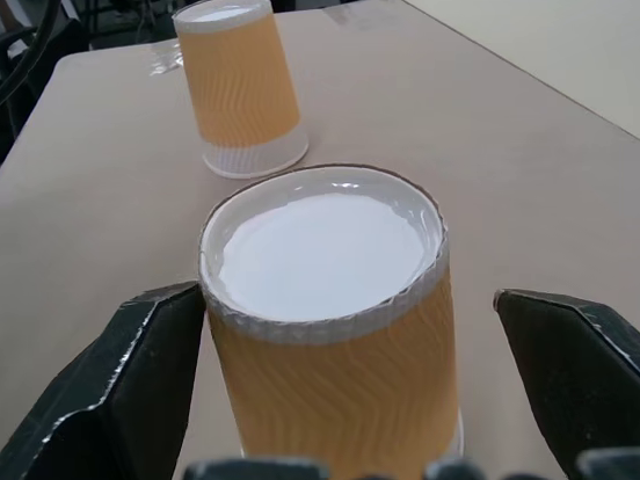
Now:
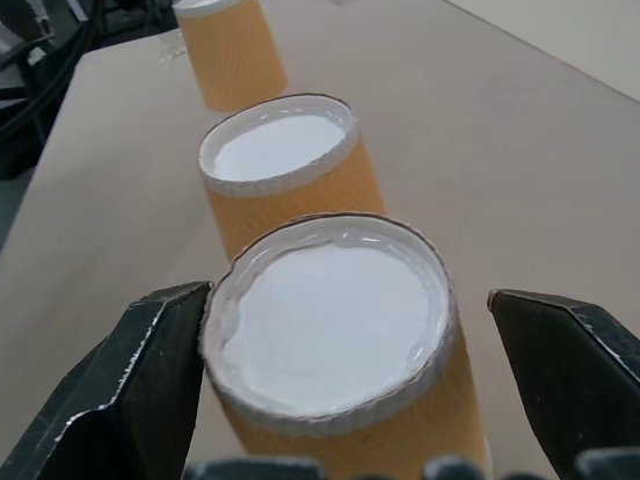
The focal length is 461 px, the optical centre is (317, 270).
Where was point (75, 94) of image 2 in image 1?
[50, 101]
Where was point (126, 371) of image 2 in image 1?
on the gripper
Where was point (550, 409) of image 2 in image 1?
on the gripper
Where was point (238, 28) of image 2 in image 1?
[248, 50]
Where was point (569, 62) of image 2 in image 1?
[622, 124]
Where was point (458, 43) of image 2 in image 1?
[490, 88]
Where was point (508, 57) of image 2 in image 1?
[549, 111]
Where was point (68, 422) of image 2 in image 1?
on the gripper
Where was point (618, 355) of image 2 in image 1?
on the gripper
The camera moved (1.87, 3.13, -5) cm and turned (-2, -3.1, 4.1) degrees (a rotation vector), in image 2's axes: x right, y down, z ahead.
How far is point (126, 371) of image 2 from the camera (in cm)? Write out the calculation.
Same point in image 1: it moves with the camera, so can't triangulate
Depth ~ 6.4 cm
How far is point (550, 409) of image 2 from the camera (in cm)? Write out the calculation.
Same point in image 1: it moves with the camera, so can't triangulate
Depth ~ 8.0 cm
